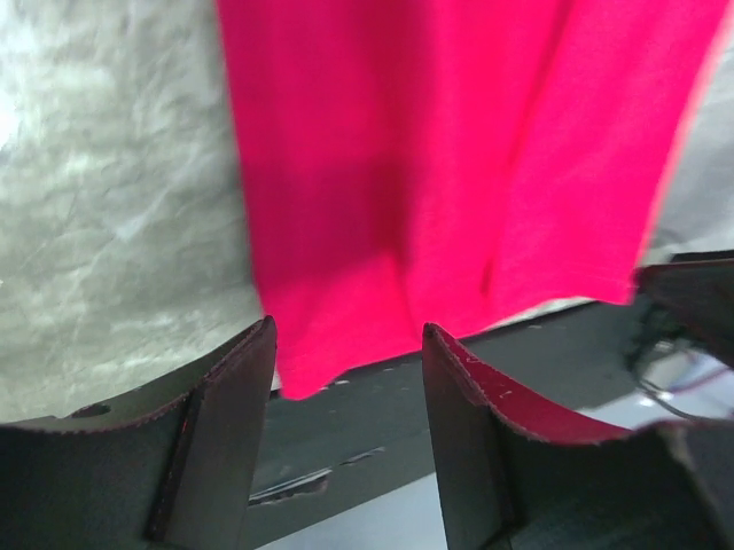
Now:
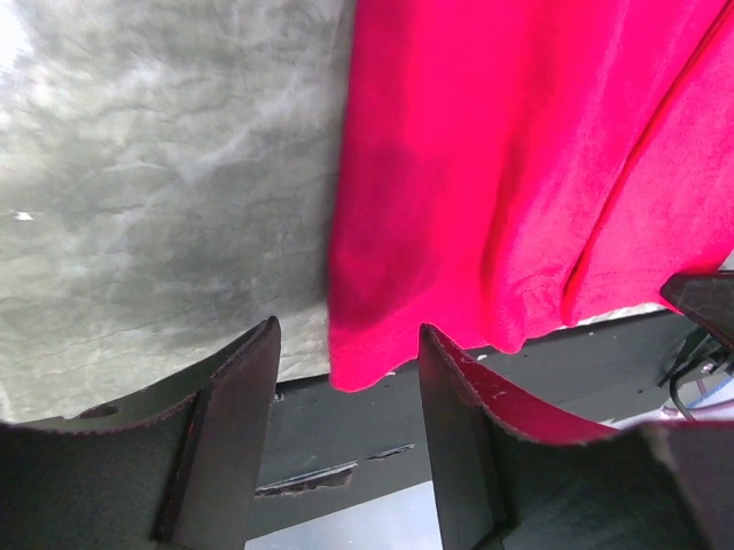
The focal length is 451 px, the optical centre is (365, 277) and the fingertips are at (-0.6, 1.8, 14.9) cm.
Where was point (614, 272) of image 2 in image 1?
[525, 269]
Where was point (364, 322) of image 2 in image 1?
[297, 337]
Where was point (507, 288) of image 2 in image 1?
[425, 291]
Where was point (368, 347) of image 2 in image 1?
[307, 357]
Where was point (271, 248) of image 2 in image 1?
[204, 284]
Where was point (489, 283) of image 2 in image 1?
[407, 288]
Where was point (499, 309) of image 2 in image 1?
[423, 312]
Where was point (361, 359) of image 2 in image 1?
[302, 369]
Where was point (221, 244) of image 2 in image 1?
[162, 286]
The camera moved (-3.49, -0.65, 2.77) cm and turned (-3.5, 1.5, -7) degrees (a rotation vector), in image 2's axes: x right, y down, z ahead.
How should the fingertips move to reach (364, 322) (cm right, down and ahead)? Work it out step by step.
Match in image 1: (297, 337)
Lens distortion: small
With the camera's turn undone = (297, 337) rotated by (3.5, -1.5, 7) degrees = (280, 300)
Parallax in x = 280 - 364 = -84 px
Pixels from centre = 280 - 365 = -85 px
Depth = (focal length * move right - pixels from centre * move ahead) / parallax = (451 * (-3.49) - (-85) * 2.77) / (-84) = (-1573.99 - (-235.45)) / (-84) = -1338.54 / (-84) = 15.9 cm
Right of the camera = (x - centre x) * depth / focal length = (364 - 365) * 15.9 / 451 = 0.0 cm
Down from the camera = (y - centre y) * depth / focal length = (322 - 277) * 15.9 / 451 = 1.6 cm
Offset = (right, down, depth) - fingertips = (0.0, 1.6, 15.9) - (-0.6, 1.8, 14.9) = (0.6, -0.2, 1.0) cm
Would closing now pinch that exact spot? maybe
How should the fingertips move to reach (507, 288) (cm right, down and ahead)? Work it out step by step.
Match in image 1: (425, 291)
Lens distortion: small
With the camera's turn undone = (425, 291) rotated by (3.5, -1.5, 7) degrees = (413, 270)
Parallax in x = 413 - 507 = -94 px
Pixels from centre = 413 - 365 = 48 px
Depth = (focal length * move right - pixels from centre * move ahead) / parallax = (451 * (-3.49) - 48 * 2.77) / (-94) = (-1573.99 - 132.96) / (-94) = -1706.95 / (-94) = 18.2 cm
Right of the camera = (x - centre x) * depth / focal length = (507 - 365) * 18.2 / 451 = 5.7 cm
Down from the camera = (y - centre y) * depth / focal length = (288 - 277) * 18.2 / 451 = 0.4 cm
Offset = (right, down, depth) - fingertips = (5.7, 0.4, 18.2) - (-0.6, 1.8, 14.9) = (6.3, -1.4, 3.3) cm
Would closing now pinch that exact spot? no
